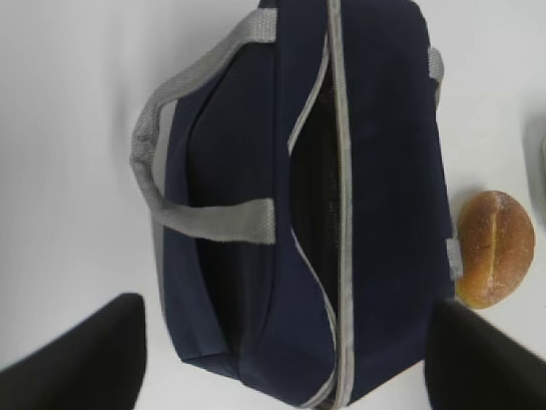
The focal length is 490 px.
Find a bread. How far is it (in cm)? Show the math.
Pixel: (494, 248)
Edge pixels: (494, 305), (496, 191)
Apparent span = √((496 - 494)² + (305 - 191)²) = 114 px
Physical span ≈ 10.5 cm
Distance from the camera = focal length · physical span / apparent span = 490 · 10.5 / 114 = 45.1 cm
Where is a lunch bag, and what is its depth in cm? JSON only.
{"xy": [312, 189], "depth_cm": 27.3}
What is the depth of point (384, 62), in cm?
28.0
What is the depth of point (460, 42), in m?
0.558
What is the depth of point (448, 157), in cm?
51.7
